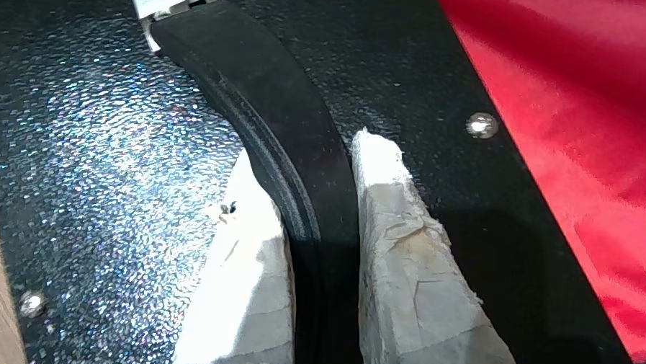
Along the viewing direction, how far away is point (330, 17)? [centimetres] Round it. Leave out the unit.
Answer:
15
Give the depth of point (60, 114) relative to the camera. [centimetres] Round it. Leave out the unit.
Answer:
14
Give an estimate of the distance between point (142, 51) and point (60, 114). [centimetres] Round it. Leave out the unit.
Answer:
3
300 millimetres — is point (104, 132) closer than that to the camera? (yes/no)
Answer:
yes
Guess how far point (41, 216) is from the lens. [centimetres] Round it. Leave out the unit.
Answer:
13
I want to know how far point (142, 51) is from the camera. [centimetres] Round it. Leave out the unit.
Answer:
15
